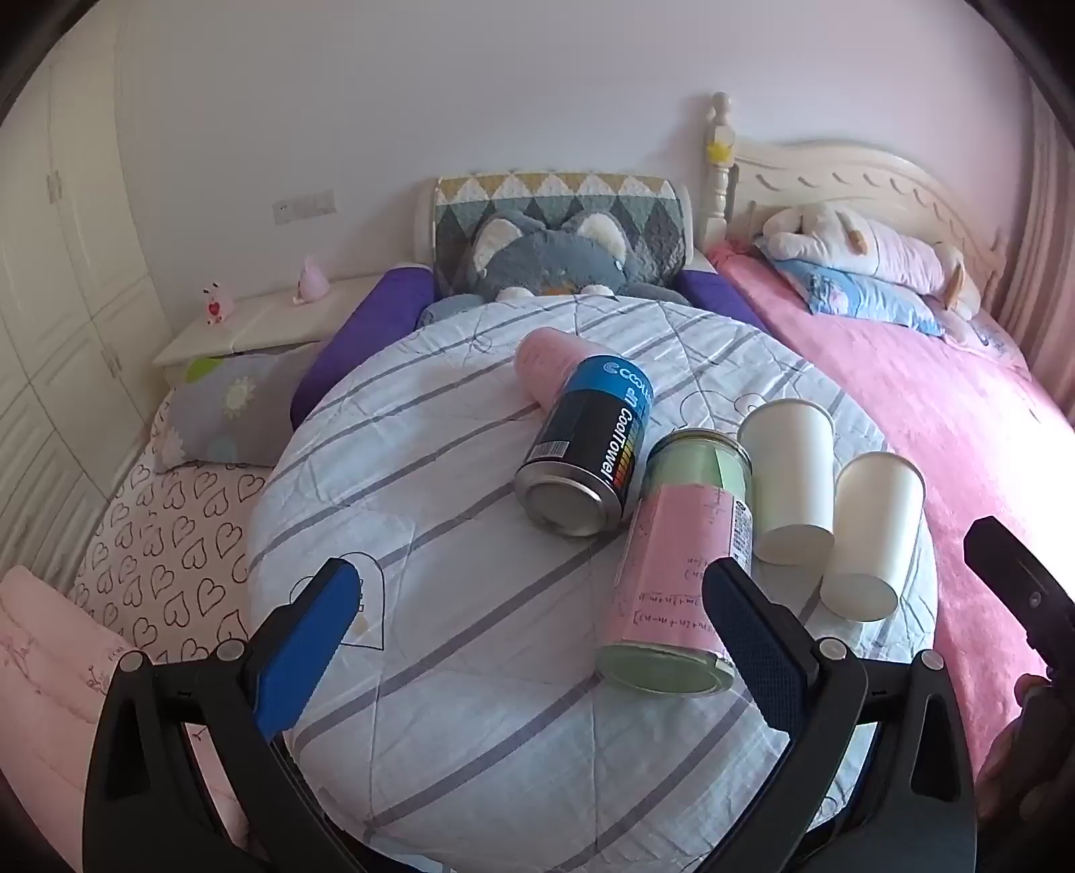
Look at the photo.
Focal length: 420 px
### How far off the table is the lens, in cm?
21.4

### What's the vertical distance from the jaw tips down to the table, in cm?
9.8

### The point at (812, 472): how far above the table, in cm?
5.6

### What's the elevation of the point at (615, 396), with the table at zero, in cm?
5.7

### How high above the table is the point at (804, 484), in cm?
5.3

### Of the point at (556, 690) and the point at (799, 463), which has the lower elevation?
point at (556, 690)

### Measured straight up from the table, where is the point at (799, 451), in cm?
5.9

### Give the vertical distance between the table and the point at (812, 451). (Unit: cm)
5.9

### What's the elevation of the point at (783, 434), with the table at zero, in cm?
5.9

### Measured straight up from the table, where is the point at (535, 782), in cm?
0.0

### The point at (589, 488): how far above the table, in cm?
4.6

